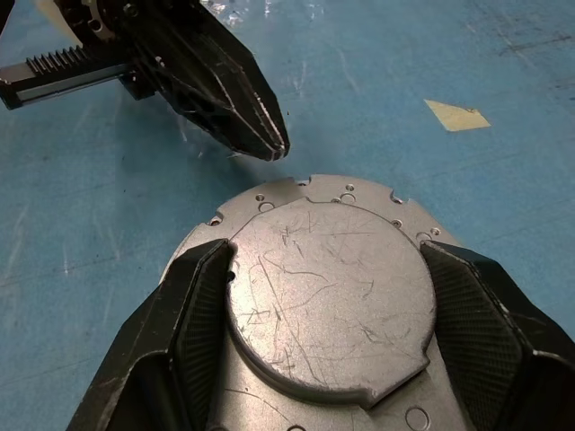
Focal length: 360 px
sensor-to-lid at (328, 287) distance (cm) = 8.9
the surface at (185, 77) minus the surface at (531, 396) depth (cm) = 5.2
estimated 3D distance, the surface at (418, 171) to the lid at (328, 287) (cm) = 10.9
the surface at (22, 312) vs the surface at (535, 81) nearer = surface at (22, 312)
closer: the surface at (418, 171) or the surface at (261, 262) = surface at (261, 262)
